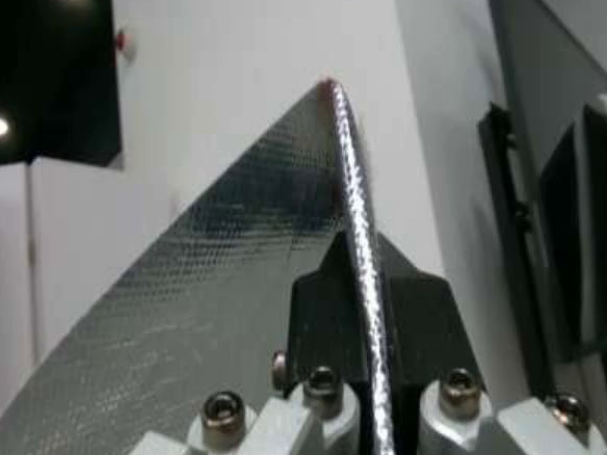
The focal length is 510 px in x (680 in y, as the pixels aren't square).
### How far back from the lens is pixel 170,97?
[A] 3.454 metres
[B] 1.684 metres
B

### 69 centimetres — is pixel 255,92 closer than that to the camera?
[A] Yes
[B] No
B

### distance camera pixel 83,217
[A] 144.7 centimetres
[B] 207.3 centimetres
A

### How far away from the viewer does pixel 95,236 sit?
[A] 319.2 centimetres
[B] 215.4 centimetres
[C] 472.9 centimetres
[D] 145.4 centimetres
D

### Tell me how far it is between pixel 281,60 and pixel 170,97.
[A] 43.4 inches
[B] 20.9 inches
B

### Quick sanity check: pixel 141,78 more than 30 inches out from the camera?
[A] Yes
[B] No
A

